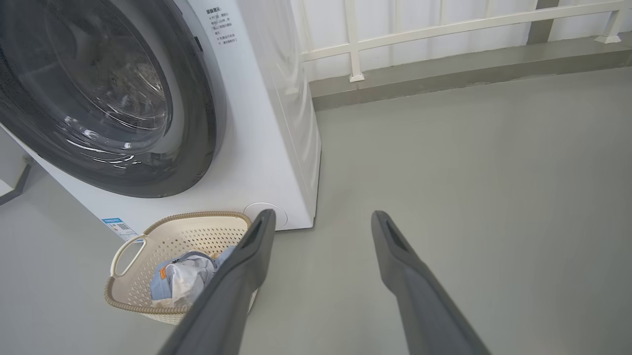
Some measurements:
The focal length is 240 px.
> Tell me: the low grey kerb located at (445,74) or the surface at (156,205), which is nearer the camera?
the surface at (156,205)
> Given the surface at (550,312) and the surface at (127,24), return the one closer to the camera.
the surface at (127,24)
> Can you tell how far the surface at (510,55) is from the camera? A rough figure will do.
1032 mm
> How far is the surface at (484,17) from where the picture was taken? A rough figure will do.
982 mm
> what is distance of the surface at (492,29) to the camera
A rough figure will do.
1089 mm
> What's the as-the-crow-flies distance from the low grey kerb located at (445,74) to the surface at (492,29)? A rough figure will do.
369 mm
